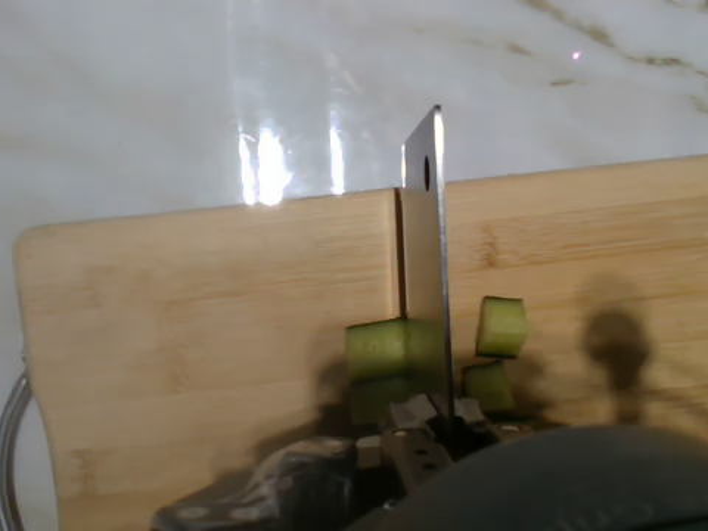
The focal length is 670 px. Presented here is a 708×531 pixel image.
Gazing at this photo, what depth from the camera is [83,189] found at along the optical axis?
0.937 feet

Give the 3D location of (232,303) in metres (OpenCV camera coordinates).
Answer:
(-0.050, 0.015, 0.270)

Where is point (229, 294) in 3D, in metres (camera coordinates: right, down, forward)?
(-0.051, 0.012, 0.270)

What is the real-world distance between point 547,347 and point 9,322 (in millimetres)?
228

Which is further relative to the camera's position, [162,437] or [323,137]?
[323,137]

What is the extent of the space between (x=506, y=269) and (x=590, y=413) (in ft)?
0.222

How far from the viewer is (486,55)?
0.295 m

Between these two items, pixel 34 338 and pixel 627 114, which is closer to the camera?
pixel 34 338

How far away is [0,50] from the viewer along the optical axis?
284 millimetres

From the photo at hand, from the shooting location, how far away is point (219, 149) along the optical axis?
0.289 meters

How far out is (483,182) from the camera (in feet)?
0.909

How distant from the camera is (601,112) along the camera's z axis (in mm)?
297

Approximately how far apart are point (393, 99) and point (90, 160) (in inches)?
5.29

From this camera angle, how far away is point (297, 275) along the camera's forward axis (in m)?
0.271

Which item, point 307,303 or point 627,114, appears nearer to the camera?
point 307,303

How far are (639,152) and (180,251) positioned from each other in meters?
0.200

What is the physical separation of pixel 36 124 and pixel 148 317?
0.329 feet

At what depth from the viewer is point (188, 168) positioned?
28.8 cm

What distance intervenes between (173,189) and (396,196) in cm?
9.7

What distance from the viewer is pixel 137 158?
287 mm

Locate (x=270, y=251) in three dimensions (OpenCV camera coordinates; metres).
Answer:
(-0.034, -0.006, 0.271)
